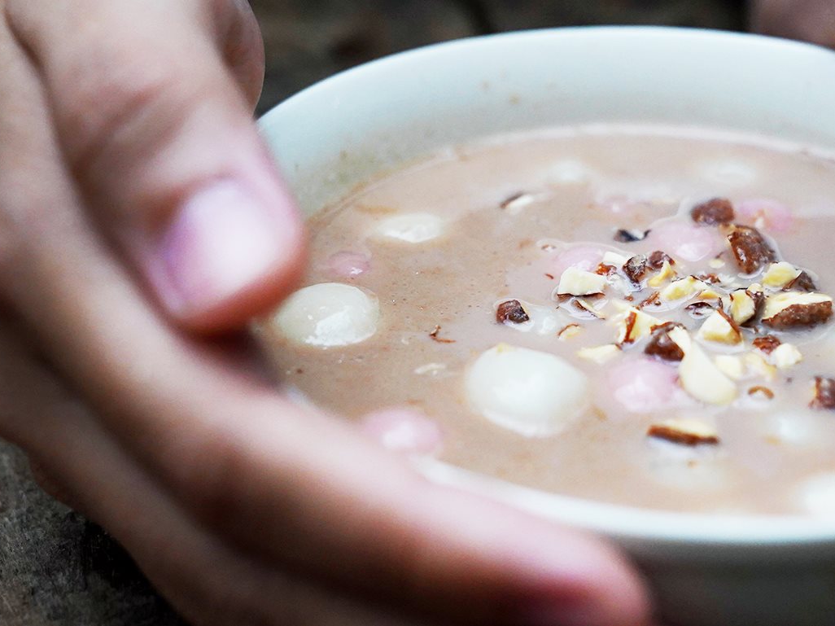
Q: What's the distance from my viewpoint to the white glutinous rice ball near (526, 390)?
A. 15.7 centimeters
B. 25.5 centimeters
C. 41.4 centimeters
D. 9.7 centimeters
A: B
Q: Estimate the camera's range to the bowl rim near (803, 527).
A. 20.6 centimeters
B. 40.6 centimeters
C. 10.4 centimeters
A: A
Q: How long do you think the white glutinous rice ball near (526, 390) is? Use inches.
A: 0.7 inches
